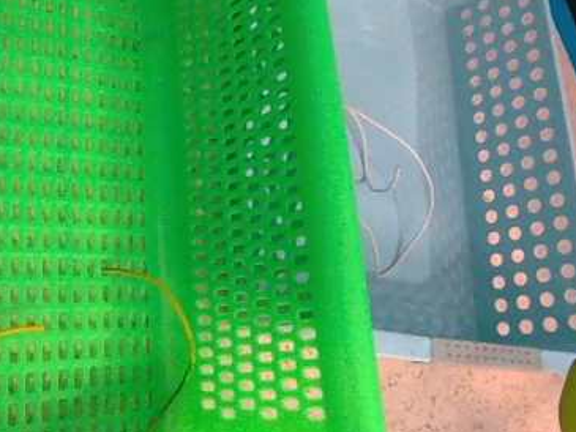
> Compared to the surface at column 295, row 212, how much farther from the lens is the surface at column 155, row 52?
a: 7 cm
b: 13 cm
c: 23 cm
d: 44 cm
a: 7 cm
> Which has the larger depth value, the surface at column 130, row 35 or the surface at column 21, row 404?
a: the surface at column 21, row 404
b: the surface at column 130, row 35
b: the surface at column 130, row 35
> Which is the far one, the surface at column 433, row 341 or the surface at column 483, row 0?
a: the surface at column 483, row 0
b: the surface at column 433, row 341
a: the surface at column 483, row 0
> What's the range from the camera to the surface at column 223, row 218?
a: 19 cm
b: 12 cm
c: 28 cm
c: 28 cm
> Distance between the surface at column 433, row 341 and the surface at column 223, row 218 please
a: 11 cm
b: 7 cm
a: 11 cm
